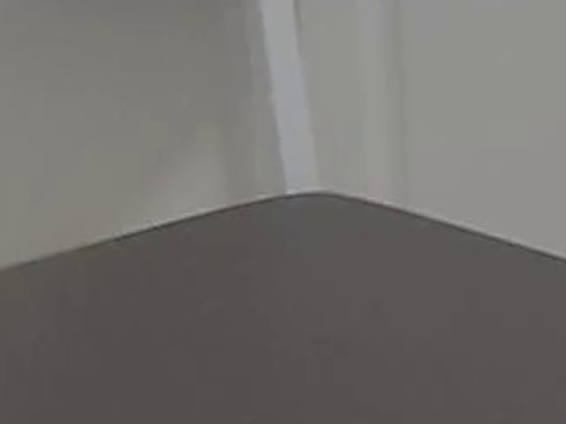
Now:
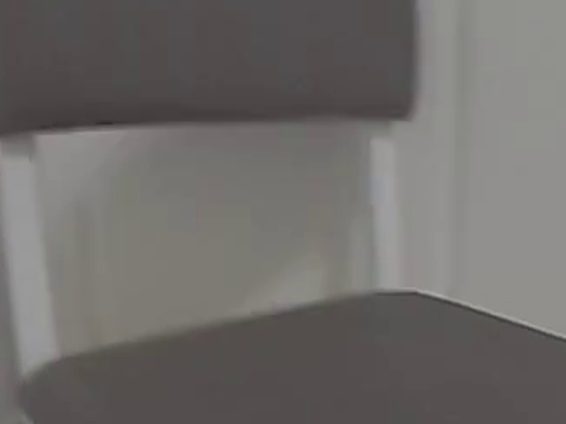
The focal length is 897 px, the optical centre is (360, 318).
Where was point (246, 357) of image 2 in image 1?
[44, 317]
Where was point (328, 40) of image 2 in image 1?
out of view
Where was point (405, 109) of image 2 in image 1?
out of view
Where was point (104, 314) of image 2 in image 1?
out of view
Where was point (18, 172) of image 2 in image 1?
out of view
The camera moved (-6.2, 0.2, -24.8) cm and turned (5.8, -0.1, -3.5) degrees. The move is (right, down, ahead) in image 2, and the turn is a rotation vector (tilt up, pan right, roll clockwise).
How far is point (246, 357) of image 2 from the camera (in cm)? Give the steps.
Same point in image 1: (44, 317)
Lens distortion: too large to triangulate
Depth ≈ 64.3 cm
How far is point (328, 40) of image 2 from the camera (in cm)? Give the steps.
Same point in image 1: out of view, so can't triangulate
Depth ≈ 73.6 cm
